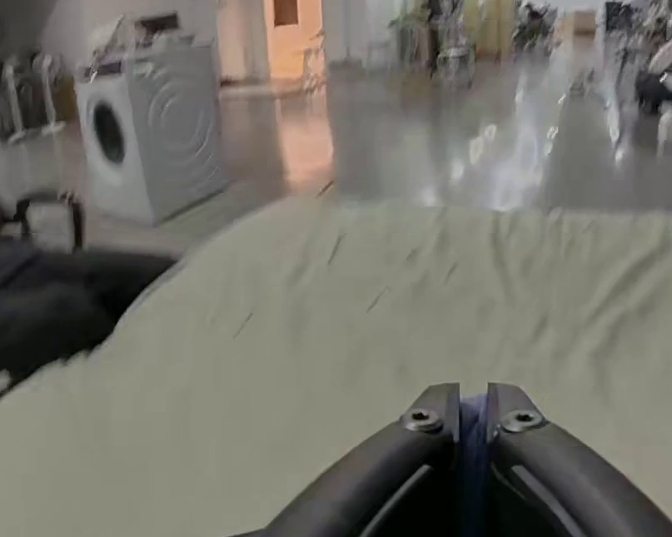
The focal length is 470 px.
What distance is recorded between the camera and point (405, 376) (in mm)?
570

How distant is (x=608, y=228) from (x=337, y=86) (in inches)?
218.61

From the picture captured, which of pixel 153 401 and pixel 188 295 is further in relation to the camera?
pixel 188 295

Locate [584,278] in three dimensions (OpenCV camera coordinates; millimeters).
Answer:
(381, 25, 666)

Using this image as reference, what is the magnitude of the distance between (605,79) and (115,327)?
5584 millimetres

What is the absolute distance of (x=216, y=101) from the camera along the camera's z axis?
8.177 ft

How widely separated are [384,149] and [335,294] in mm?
2767

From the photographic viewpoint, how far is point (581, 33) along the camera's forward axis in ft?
17.52

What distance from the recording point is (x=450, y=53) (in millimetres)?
5047

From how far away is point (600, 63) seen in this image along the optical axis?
5069 mm

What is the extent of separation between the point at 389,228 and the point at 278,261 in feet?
0.75

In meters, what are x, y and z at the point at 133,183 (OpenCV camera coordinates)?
(-1.047, -0.383, 2.308)

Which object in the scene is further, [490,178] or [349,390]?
[490,178]

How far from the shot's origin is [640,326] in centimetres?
54.0

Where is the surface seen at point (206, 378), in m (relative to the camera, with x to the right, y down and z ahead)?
(-0.176, 0.147, 0.624)

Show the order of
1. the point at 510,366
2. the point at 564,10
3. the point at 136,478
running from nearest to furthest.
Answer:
the point at 136,478 → the point at 510,366 → the point at 564,10

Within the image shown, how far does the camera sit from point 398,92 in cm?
510.0

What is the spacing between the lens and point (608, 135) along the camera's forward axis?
2.94 metres

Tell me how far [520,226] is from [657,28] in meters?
3.89

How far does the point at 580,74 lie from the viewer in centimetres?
497.5

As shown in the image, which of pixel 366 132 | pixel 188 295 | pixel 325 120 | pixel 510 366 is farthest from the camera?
pixel 325 120

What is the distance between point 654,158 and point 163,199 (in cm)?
287.8

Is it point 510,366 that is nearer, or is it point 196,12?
point 510,366
